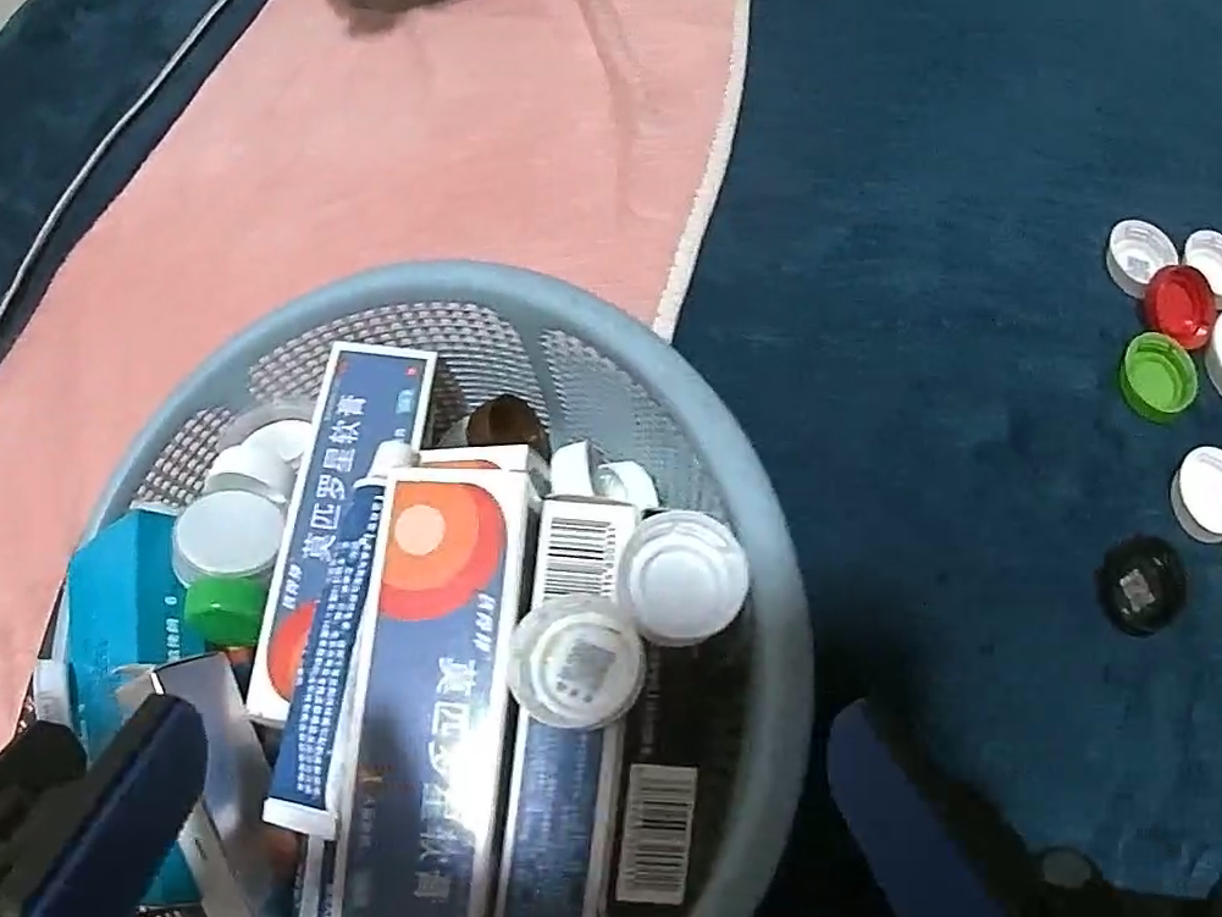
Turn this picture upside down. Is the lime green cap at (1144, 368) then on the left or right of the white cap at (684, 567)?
left
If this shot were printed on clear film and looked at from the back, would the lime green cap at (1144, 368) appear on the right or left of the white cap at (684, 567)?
left
